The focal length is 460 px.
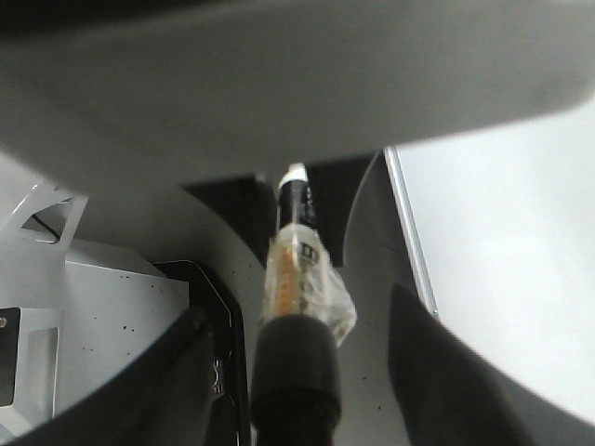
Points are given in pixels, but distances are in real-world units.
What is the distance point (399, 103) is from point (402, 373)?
0.230 feet

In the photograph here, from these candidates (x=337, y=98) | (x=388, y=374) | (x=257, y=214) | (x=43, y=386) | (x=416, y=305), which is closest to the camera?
(x=337, y=98)

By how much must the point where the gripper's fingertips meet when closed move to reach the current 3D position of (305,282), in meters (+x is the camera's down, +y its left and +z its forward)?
(-0.012, 0.000, 0.011)

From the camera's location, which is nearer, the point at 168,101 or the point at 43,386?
the point at 168,101

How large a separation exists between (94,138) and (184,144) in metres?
0.013

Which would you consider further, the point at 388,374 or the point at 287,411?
the point at 388,374

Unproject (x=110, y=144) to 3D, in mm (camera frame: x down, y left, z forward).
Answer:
(-10, 28, 69)

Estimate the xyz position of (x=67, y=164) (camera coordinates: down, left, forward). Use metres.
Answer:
(-0.007, 0.035, 0.072)

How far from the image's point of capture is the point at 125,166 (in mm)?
72

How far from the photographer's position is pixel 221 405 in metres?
0.935

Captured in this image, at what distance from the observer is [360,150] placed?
0.067 meters

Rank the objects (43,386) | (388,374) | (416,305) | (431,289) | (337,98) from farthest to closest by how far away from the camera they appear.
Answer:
(388,374), (43,386), (431,289), (416,305), (337,98)

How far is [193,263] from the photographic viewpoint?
105.3 centimetres

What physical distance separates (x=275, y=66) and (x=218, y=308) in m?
0.996

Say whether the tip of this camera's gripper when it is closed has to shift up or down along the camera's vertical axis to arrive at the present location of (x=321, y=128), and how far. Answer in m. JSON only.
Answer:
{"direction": "up", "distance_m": 0.044}

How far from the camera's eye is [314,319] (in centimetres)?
11.7

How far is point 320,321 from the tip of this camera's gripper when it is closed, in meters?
0.006

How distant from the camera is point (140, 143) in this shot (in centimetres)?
6.9

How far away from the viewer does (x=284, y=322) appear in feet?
0.371

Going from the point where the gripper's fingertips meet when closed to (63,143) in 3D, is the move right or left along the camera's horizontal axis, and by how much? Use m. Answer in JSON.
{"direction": "left", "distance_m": 0.038}

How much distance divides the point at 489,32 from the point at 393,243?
1176mm

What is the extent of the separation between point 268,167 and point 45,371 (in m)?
0.553

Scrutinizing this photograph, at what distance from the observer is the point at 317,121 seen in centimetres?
6.4

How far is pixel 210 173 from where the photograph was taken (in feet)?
0.235

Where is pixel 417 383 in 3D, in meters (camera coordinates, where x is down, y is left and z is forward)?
(0.035, -0.025, 0.094)

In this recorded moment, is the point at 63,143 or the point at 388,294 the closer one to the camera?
the point at 63,143
